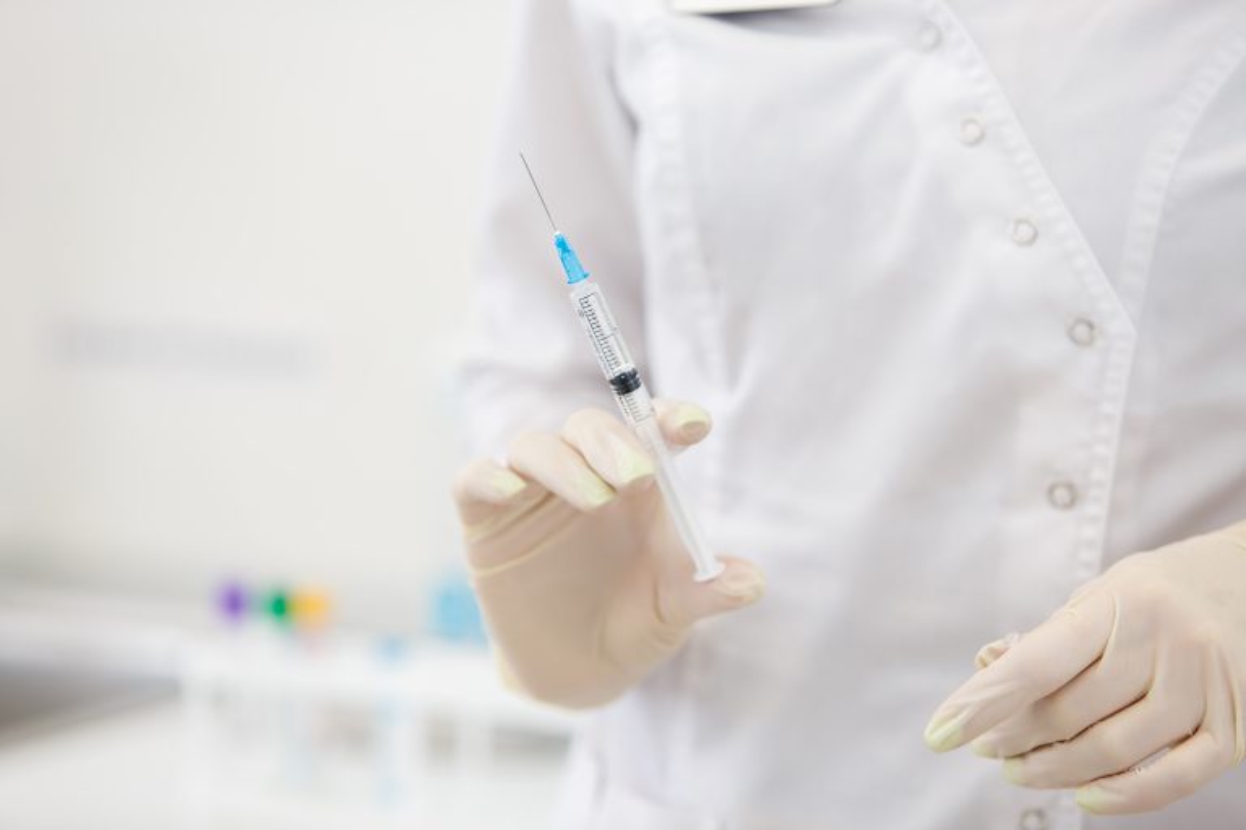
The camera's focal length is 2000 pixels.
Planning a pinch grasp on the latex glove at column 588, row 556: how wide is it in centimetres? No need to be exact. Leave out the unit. 9
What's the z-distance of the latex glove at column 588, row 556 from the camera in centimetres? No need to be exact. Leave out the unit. 67
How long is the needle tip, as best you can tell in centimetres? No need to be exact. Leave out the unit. 3
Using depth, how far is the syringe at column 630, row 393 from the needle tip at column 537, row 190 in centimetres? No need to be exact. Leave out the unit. 7
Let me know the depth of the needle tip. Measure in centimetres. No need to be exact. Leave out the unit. 61
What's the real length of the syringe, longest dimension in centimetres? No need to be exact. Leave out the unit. 14
